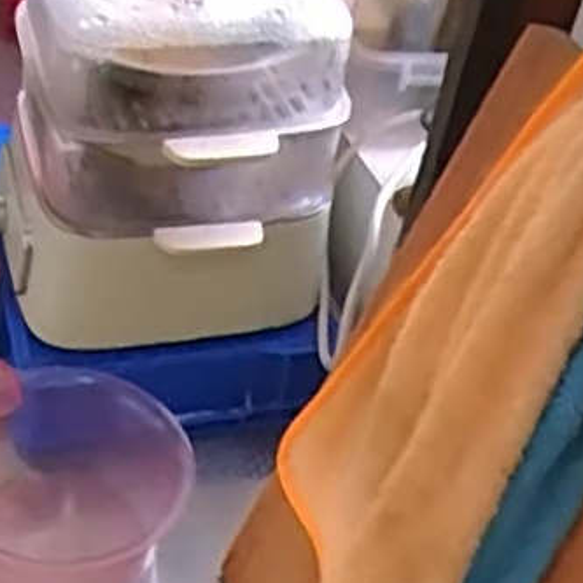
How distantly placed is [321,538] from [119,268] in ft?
0.791

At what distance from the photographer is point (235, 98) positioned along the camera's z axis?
2.342ft

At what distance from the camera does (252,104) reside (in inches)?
28.73

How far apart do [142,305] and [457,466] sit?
1.162 ft

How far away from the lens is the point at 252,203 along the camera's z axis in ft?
2.603

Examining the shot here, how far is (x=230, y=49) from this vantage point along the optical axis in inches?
27.29

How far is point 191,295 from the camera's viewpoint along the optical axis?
2.617 feet

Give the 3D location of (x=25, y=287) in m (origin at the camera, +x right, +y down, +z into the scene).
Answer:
(-0.200, -0.002, 0.803)

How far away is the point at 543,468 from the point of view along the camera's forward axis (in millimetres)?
481

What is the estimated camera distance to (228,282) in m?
0.797

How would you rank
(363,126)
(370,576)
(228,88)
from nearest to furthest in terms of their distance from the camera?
1. (370,576)
2. (228,88)
3. (363,126)

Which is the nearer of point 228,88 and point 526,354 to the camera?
point 526,354

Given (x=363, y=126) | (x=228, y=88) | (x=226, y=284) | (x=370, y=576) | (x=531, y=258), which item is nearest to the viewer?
(x=531, y=258)

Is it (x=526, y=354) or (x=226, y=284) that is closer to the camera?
(x=526, y=354)

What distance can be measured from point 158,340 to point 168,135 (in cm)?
18.3

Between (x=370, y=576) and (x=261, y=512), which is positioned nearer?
(x=370, y=576)

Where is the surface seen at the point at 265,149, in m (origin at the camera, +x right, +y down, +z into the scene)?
(-0.017, -0.092, 0.702)

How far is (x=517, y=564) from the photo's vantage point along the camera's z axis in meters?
0.509

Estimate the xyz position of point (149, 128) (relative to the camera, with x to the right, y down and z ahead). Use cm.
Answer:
(-9.6, -11.0, 72.3)

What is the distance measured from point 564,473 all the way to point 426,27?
491 millimetres

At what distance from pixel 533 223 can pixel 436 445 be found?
0.115 meters

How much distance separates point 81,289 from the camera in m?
0.785

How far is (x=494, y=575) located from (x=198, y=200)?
0.352 metres
